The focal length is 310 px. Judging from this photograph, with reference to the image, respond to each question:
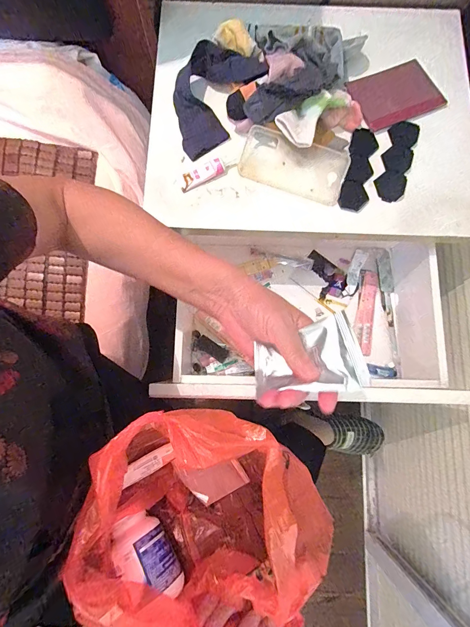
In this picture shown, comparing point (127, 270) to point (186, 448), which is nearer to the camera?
point (186, 448)

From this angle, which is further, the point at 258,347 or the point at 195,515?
the point at 195,515

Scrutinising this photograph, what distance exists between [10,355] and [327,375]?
0.842 ft

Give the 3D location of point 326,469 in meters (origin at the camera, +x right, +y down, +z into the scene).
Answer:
(0.290, 0.494, 0.986)

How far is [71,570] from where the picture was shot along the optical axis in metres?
0.264

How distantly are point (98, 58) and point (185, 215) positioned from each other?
391mm

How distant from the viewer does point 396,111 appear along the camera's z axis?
544 mm

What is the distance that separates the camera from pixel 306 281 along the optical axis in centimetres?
67.2

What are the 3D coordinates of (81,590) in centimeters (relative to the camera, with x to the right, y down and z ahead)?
(-13.8, 25.0, 28.2)

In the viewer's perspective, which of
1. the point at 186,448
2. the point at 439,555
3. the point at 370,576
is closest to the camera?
the point at 186,448

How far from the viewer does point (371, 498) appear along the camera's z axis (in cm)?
95.2

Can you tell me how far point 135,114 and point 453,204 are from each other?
0.632m

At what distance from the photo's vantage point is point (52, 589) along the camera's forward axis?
336 millimetres

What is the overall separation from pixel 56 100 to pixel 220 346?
538mm

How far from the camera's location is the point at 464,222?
0.501m

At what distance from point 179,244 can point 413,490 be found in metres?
0.853

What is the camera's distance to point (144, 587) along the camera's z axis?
0.308m

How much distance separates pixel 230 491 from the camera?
0.407 meters

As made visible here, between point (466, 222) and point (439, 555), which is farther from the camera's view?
point (439, 555)

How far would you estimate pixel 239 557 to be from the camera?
0.336 m

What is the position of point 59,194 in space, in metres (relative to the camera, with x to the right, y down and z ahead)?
(-0.177, -0.120, 0.315)

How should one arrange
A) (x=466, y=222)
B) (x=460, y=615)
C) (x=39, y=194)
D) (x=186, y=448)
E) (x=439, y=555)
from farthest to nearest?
(x=439, y=555) > (x=460, y=615) > (x=466, y=222) > (x=39, y=194) > (x=186, y=448)

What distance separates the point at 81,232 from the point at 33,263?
0.295 m
